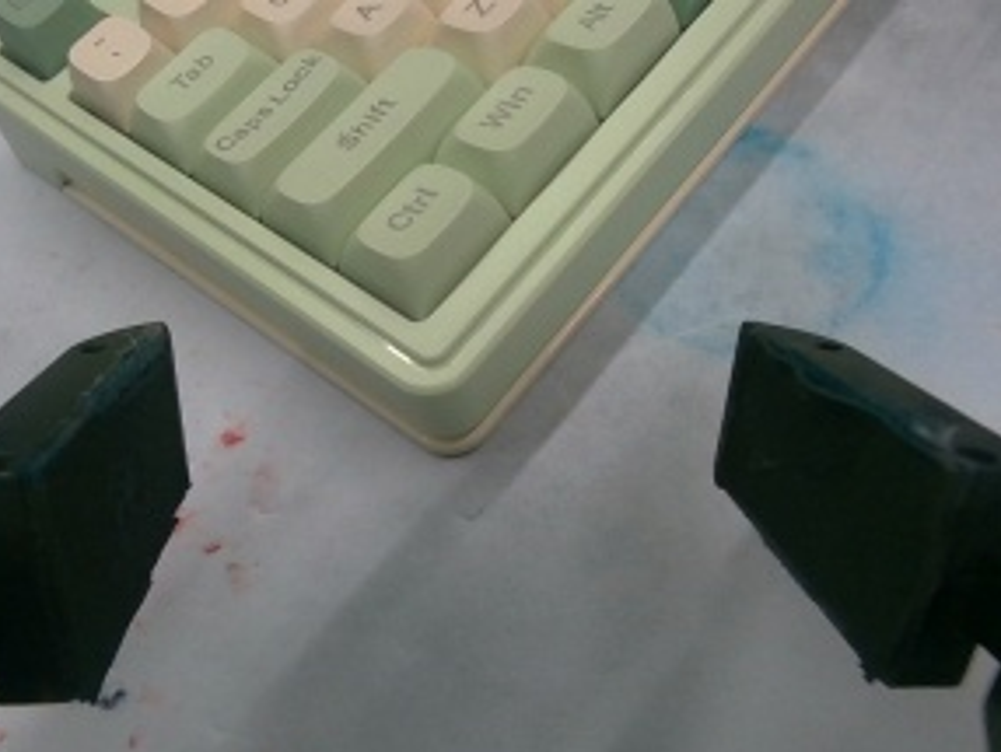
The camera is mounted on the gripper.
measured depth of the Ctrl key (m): 0.114
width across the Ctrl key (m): 0.022
